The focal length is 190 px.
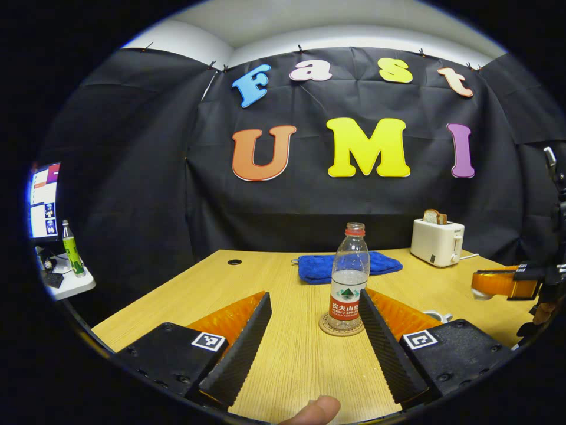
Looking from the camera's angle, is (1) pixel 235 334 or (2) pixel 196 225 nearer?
(1) pixel 235 334

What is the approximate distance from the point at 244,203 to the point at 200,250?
0.36m

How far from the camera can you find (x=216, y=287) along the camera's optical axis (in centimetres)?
43.4

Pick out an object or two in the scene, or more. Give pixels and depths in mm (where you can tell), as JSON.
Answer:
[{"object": "side shelf", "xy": [68, 283]}, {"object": "table", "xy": [189, 298], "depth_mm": 366}, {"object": "water bottle", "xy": [348, 281]}, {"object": "green bottle", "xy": [72, 256]}, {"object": "toaster", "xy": [437, 241], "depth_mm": 417}, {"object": "coaster", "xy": [329, 329], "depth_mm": 253}]

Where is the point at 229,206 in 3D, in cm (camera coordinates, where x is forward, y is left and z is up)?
(78.7, 23.0, 2.8)

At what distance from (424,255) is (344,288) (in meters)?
0.44

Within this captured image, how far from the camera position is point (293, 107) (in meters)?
0.73

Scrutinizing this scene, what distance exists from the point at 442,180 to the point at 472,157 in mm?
225

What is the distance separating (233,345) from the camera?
7.3cm

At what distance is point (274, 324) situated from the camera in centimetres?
28.7

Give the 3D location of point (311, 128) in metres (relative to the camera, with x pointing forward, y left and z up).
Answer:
(0.700, -0.104, 0.394)

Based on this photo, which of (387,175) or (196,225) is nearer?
(387,175)

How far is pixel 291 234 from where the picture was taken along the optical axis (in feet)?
2.40

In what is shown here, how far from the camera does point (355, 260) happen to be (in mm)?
242

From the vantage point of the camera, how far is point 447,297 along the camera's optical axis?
0.25 m

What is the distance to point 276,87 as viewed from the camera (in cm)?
76.1

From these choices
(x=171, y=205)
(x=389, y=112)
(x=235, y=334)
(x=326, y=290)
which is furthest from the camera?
(x=171, y=205)

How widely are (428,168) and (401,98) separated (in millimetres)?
407
